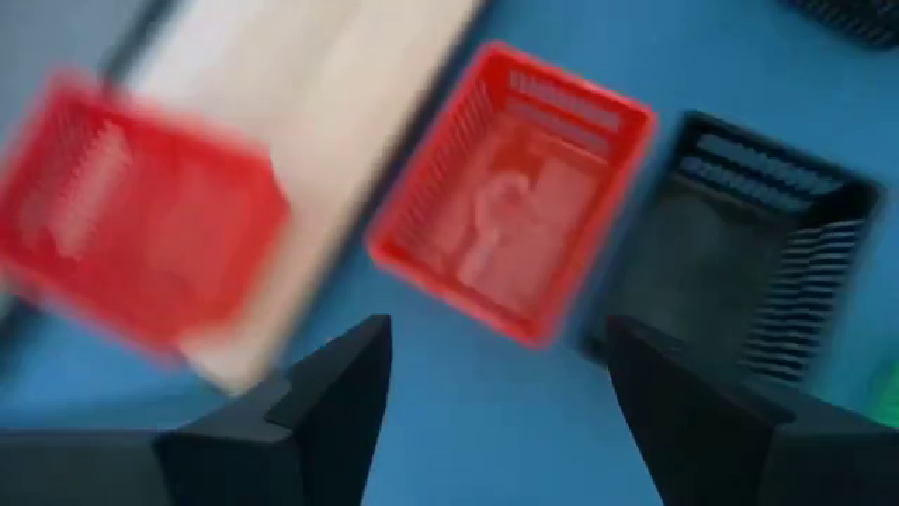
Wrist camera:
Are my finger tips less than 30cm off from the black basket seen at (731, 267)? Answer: yes
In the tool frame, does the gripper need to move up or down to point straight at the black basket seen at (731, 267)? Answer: down
